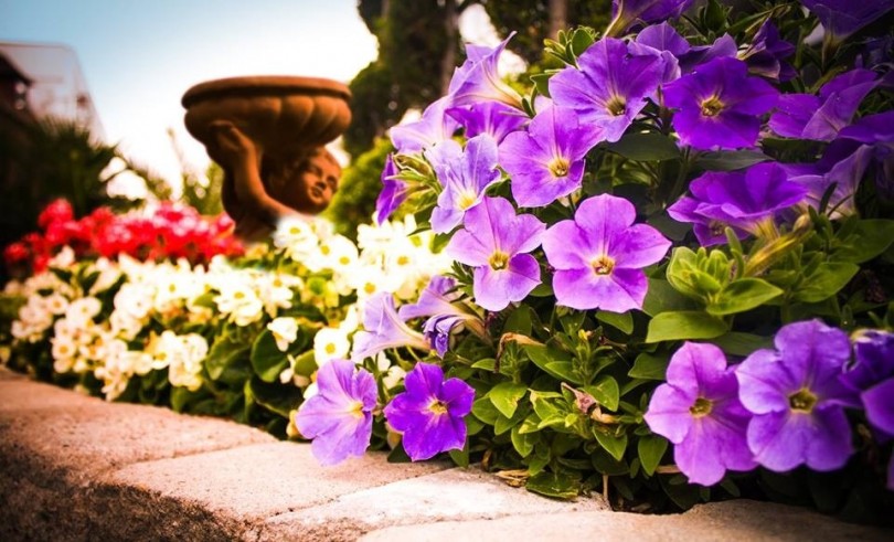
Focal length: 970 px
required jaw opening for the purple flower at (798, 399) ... 7.5cm
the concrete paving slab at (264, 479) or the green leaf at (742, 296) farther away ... The concrete paving slab
